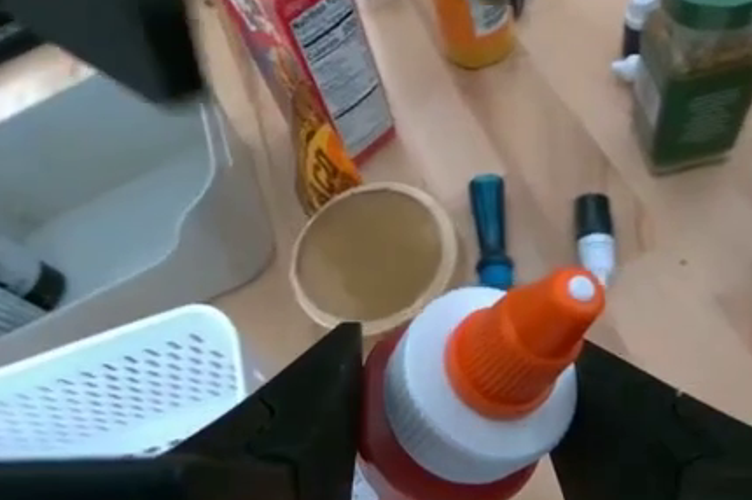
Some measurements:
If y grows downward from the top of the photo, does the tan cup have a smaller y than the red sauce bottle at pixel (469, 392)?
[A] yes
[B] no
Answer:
A
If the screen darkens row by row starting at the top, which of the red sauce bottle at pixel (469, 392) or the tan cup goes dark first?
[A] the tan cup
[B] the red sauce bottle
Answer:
A
